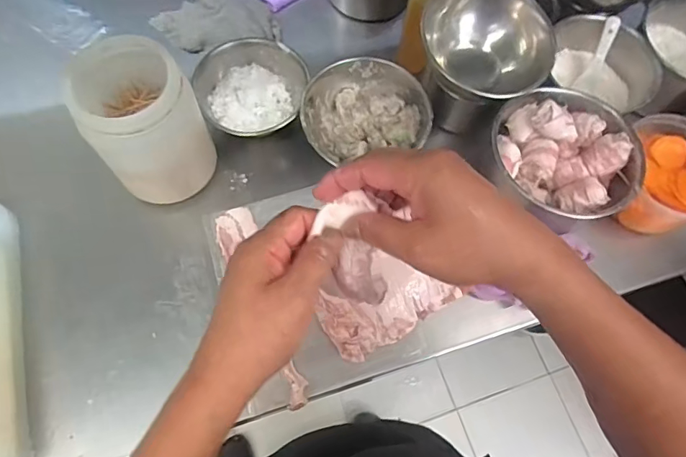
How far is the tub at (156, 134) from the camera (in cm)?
55.9
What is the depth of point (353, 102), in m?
0.616
